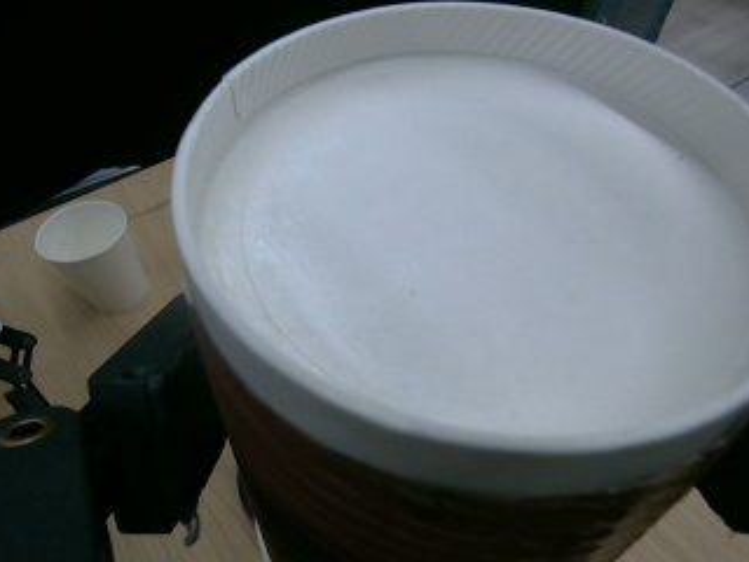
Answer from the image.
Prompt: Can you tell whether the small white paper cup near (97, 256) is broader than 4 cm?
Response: Yes.

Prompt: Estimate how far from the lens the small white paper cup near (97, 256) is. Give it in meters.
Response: That's 0.431 m.

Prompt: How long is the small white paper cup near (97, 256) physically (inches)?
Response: It's about 4.1 in long.

